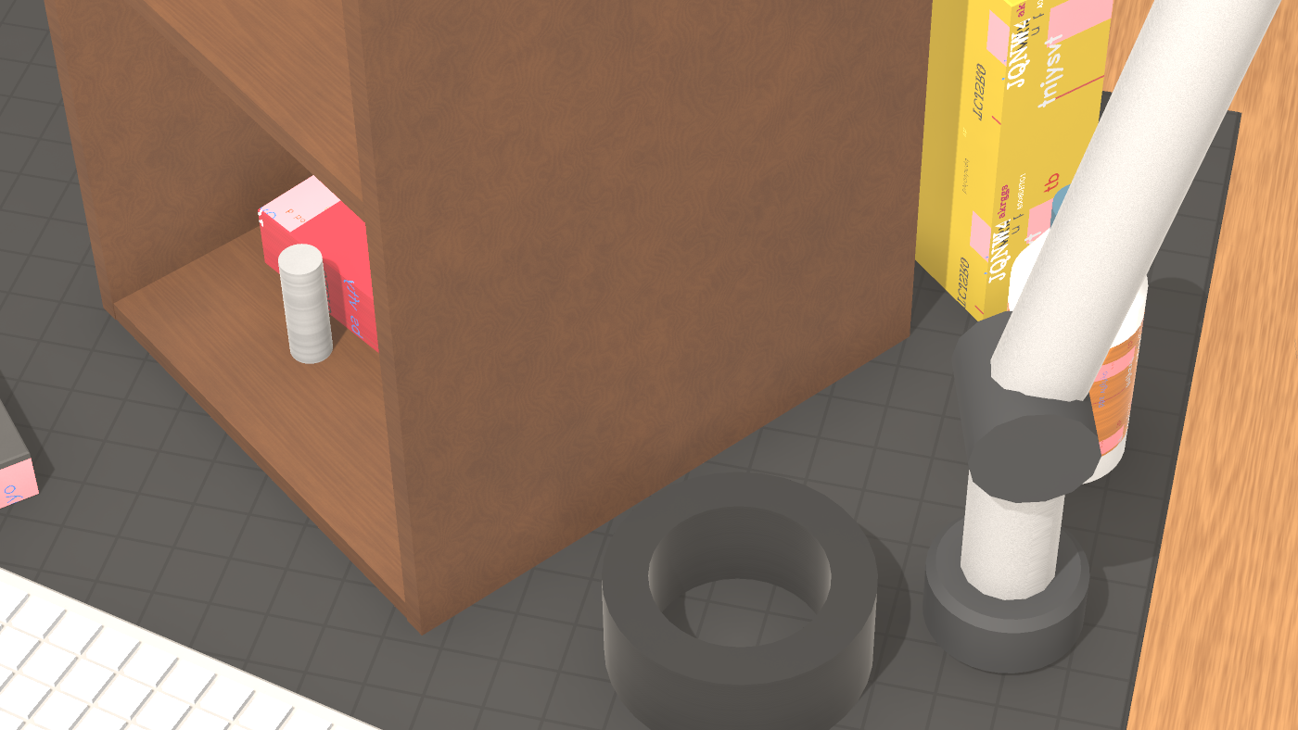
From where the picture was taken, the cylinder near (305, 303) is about 1.44 metres away.
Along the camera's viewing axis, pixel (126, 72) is 1.41 metres out.
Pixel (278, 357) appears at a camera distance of 1.47 metres.
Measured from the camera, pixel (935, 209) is 1.48 metres away.
